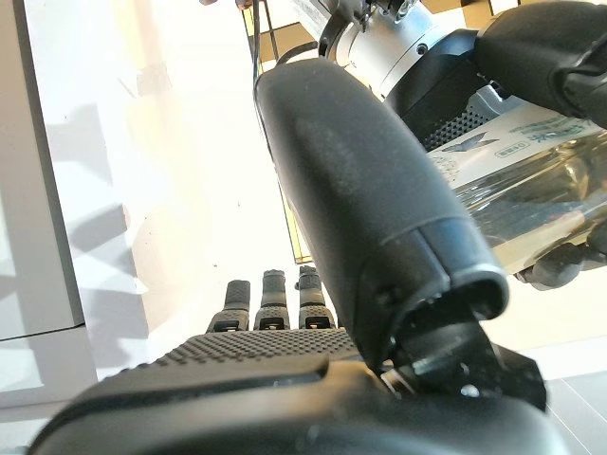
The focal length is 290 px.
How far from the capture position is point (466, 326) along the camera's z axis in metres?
0.054

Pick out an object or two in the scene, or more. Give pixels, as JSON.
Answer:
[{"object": "bottle", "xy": [531, 180]}]

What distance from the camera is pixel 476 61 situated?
0.503ft

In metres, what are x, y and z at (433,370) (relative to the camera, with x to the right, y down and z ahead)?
(0.024, 0.027, 0.052)

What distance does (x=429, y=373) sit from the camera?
52 millimetres

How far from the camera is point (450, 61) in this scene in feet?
0.513

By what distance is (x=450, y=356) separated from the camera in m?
0.053

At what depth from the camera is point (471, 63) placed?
15.3cm

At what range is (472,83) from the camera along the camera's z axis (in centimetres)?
15.5

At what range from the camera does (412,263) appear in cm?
4.9
